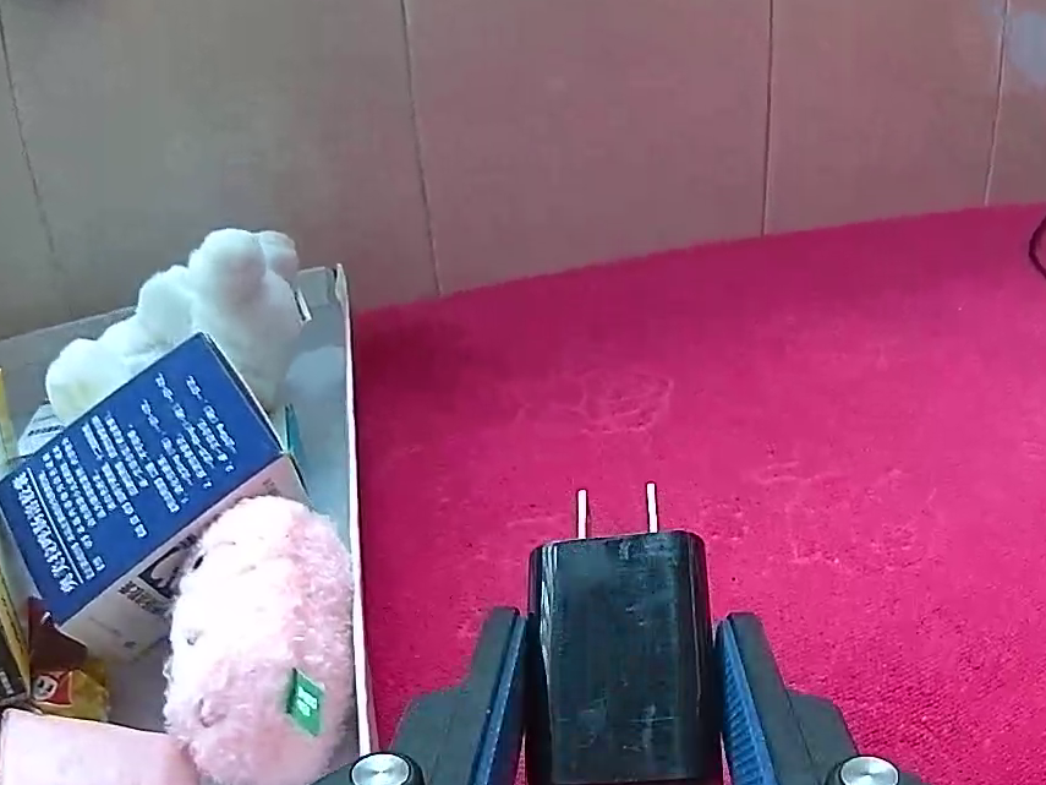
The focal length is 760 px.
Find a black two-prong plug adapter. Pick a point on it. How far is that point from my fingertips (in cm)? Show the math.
Where the fingertips would meet: pixel (617, 655), depth ~ 13.1 cm
Black two-prong plug adapter: pixel (624, 692), depth ~ 11.0 cm
Ahead = object depth - fingertip depth = 11.0 - 13.1 = -2.1 cm
Right of the fingertips ~ 0.1 cm
Down from the fingertips ~ 0.0 cm
Straight-line distance = sqrt(ahead**2 + right**2 + down**2) = sqrt((-2.1)**2 + 0.1**2 + 0.0**2) = 2.1 cm
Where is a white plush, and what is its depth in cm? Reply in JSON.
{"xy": [230, 288], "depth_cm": 21.9}
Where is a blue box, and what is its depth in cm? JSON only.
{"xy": [108, 510], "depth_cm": 16.2}
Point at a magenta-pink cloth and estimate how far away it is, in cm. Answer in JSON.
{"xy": [957, 488], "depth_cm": 25.8}
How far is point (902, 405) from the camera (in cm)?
29.9
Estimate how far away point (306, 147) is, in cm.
31.8
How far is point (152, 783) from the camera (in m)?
0.134
